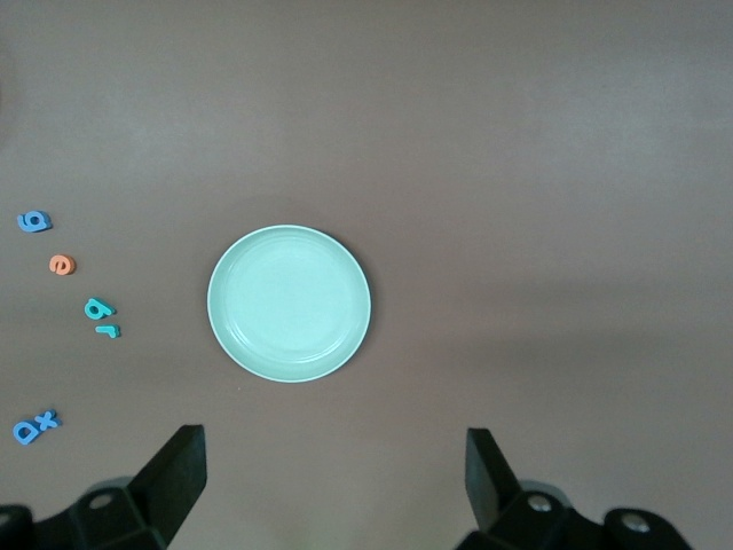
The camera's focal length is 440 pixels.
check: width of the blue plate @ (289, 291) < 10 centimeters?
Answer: nope
